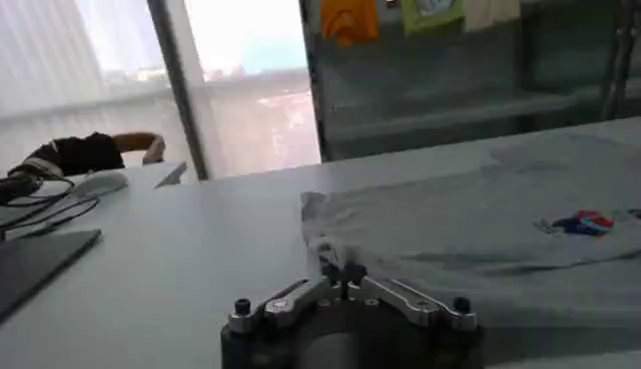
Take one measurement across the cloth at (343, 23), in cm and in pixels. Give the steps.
Real size ≈ 17.7 cm
Opposite edges: (322, 23), (377, 23)
Apparent size = 377 - 322 = 55 px
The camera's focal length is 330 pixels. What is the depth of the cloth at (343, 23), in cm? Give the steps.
Depth = focal length × real size / apparent size = 330 × 17.7 / 55 = 106.2 cm
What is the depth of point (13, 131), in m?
1.819
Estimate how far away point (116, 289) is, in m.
0.360
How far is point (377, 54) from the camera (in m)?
1.446
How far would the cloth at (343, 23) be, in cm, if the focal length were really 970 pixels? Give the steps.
Depth = focal length × real size / apparent size = 970 × 17.7 / 55 = 312.2 cm
